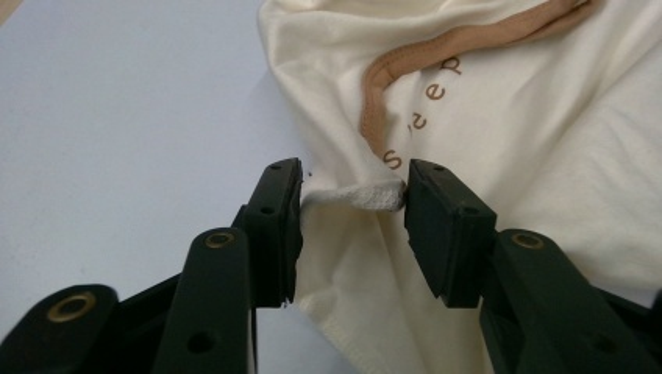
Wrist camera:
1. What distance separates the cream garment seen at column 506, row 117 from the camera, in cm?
approx. 12.4 cm
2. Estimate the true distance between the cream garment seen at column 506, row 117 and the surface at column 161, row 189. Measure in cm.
approx. 16.1 cm
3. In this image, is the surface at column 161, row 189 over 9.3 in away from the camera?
no
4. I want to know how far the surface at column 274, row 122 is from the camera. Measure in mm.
approx. 163 mm
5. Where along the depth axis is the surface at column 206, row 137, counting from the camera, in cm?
approx. 17.3 cm
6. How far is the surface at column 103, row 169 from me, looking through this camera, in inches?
approx. 7.4 in
